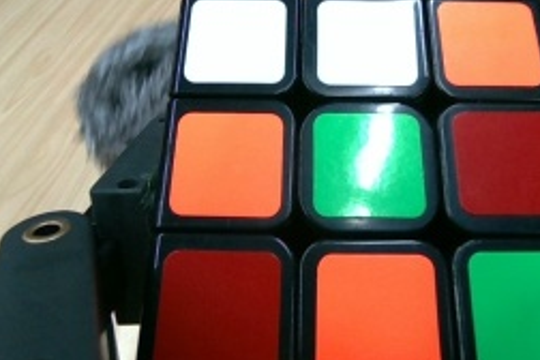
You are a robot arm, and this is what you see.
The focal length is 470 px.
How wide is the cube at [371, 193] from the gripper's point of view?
I'd put it at 21mm.
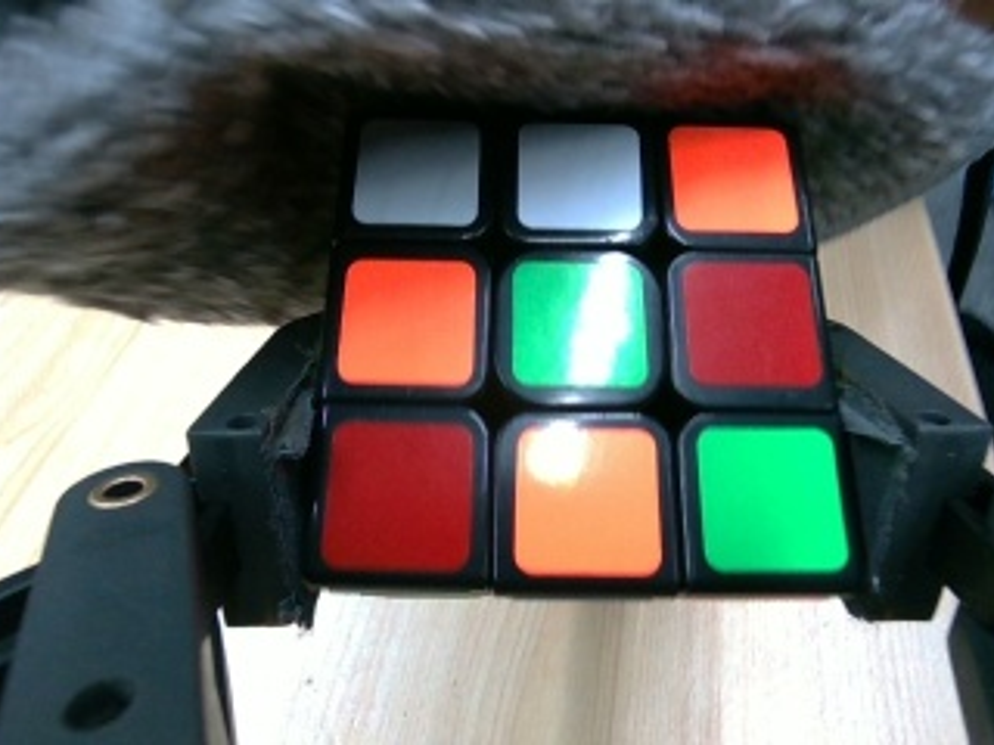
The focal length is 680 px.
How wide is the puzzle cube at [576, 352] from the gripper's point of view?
I'd put it at 61mm.
